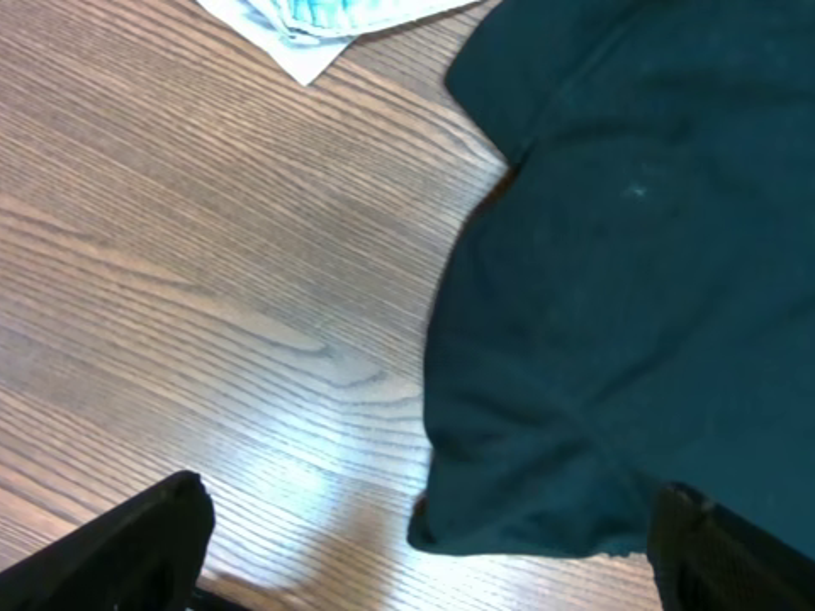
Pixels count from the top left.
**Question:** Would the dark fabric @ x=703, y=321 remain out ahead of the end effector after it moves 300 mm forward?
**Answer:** Nope.

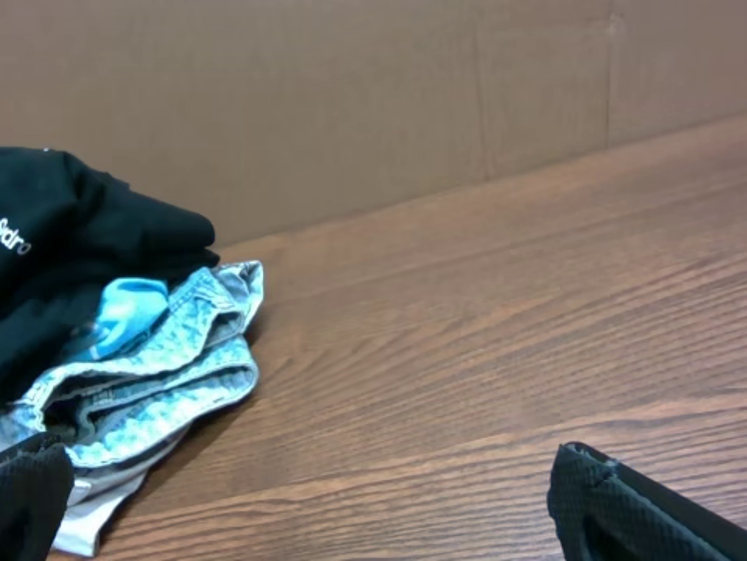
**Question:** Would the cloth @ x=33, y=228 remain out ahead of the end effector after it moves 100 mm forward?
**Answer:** Yep.

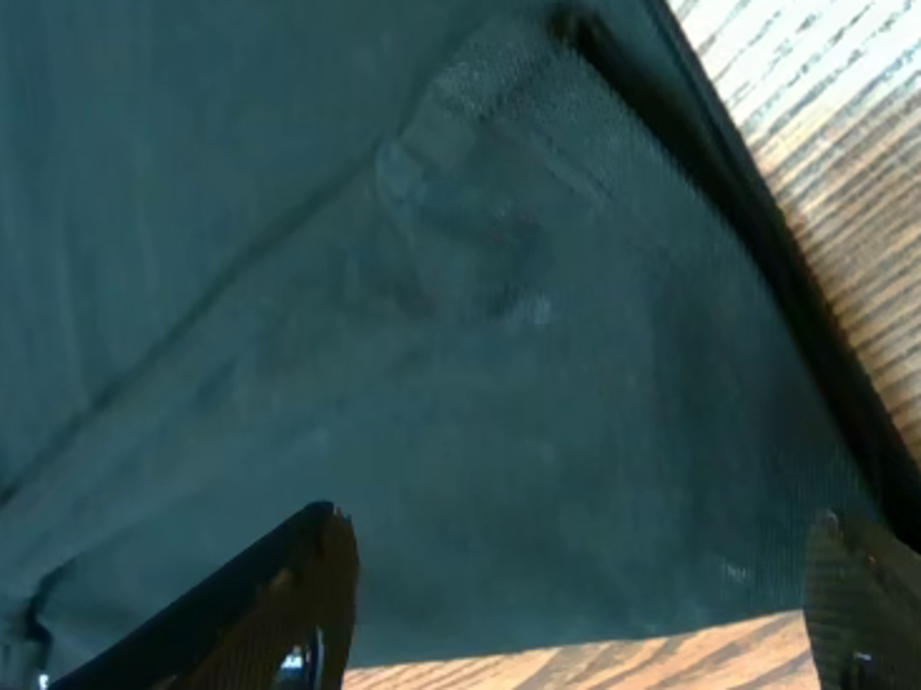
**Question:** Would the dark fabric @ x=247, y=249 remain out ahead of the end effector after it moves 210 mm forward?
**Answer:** Nope.

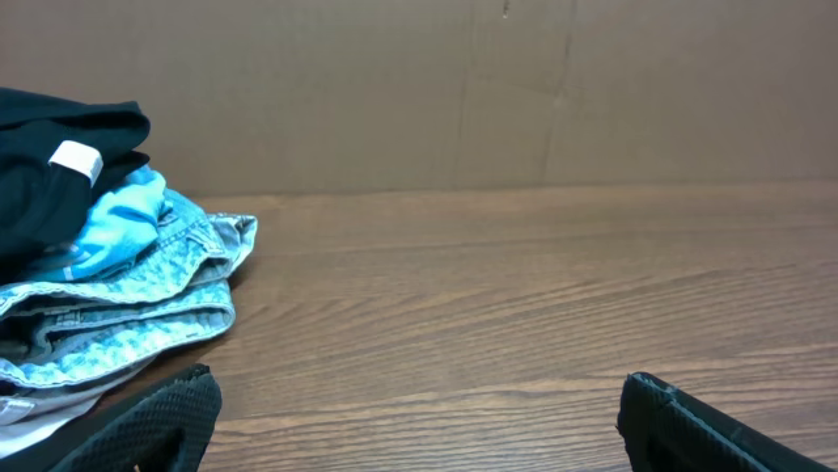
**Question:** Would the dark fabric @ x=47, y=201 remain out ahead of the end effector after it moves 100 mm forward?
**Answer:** Yep.

